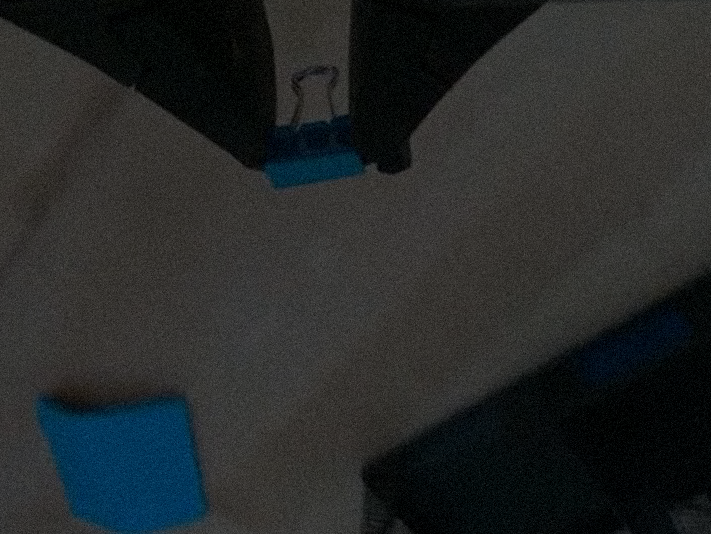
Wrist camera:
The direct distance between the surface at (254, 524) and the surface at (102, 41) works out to 32.8 cm.
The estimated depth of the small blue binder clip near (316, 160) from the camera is 9.7 cm.
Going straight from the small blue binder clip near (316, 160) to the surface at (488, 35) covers 3.9 cm.
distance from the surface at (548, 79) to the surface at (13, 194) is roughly 22.4 cm
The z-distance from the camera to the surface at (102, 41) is 6.4 cm.
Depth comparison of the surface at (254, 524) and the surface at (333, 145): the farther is the surface at (254, 524).
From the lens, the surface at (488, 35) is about 6.3 cm away.
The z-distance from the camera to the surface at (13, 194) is 27.9 cm.
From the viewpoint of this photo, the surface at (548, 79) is 24.3 cm away.
